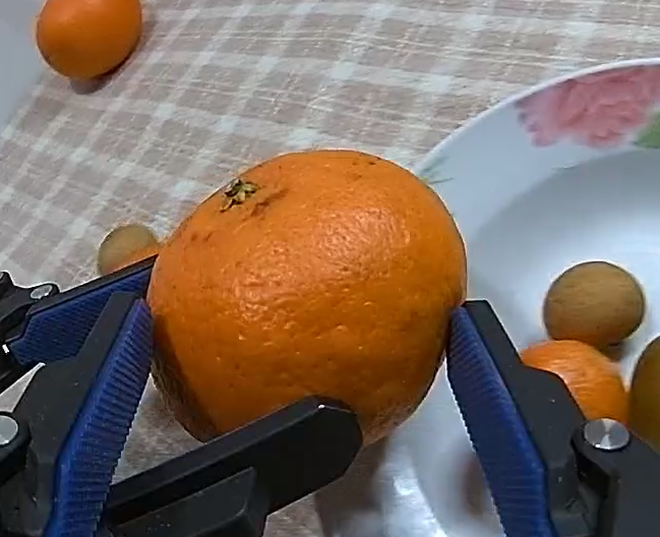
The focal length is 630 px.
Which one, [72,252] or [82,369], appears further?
[72,252]

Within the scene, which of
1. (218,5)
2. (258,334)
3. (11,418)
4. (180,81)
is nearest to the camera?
(11,418)

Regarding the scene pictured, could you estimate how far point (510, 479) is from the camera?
8.4 centimetres

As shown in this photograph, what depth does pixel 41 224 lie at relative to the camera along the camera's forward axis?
326 millimetres

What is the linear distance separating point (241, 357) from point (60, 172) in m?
0.282

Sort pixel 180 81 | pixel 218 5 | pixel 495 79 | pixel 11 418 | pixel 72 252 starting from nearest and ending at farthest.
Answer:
pixel 11 418
pixel 495 79
pixel 72 252
pixel 180 81
pixel 218 5

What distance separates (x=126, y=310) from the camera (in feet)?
0.364

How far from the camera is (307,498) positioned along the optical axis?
190mm

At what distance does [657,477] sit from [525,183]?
128 mm

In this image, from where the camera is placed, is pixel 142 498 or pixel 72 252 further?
pixel 72 252

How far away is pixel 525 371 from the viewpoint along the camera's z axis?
99 mm

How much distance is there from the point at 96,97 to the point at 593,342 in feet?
1.092

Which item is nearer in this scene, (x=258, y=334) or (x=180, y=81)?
(x=258, y=334)

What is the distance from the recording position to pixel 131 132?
0.328 meters

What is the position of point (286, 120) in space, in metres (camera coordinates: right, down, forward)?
(-0.020, -0.067, 0.278)

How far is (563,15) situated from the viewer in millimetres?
236

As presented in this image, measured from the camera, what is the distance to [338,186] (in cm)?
12.2

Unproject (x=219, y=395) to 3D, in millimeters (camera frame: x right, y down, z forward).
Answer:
(-20, 24, 115)

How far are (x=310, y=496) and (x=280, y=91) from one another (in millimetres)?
186

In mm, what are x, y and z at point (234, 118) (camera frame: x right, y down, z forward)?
(-46, -72, 295)

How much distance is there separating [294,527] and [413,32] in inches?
8.35

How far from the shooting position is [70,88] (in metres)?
0.389

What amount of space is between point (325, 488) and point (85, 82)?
0.333 metres
